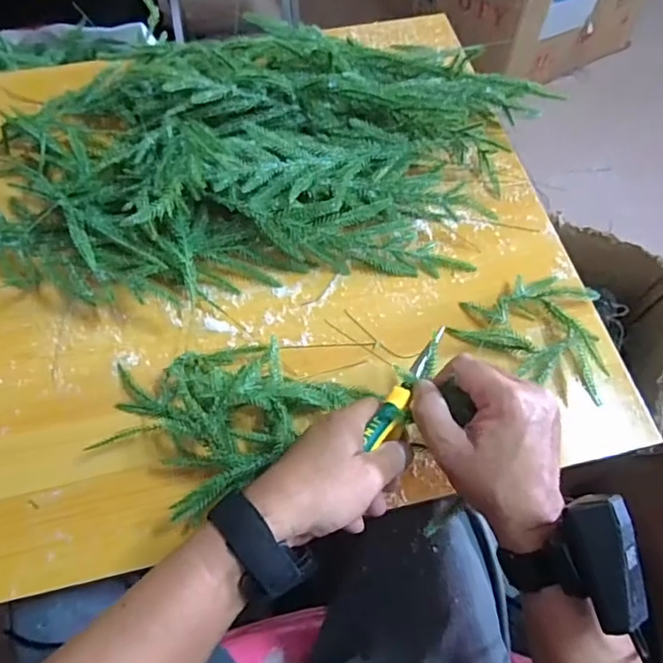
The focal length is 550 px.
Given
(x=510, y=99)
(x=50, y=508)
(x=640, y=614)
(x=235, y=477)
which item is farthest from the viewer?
(x=510, y=99)

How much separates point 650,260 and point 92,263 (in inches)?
28.16

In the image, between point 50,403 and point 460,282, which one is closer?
point 50,403

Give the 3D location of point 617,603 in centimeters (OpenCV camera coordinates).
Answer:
(15.8, 15.0, 30.7)

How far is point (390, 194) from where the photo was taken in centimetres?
53.0

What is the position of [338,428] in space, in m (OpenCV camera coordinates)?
(0.005, 0.064, 0.362)

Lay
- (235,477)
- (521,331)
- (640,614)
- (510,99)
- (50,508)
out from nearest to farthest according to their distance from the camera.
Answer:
(640,614) → (235,477) → (50,508) → (521,331) → (510,99)

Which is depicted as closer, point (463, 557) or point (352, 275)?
point (463, 557)

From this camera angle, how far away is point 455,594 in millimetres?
450

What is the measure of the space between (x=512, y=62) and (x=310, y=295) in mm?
1003

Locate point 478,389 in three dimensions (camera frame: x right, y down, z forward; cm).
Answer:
(9.8, 3.9, 36.7)

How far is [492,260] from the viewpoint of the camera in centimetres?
54.9

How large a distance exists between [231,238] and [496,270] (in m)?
0.262

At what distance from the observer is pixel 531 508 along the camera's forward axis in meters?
0.347

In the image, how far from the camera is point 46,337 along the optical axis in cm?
50.4

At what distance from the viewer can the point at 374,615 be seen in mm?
462

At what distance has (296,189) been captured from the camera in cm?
50.3

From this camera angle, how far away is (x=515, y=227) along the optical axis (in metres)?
0.569

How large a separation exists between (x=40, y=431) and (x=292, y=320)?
0.238m

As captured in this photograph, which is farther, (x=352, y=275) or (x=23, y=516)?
(x=352, y=275)

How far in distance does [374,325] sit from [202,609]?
0.285 m

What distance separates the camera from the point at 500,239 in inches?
22.18

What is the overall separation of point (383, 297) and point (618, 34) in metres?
1.267
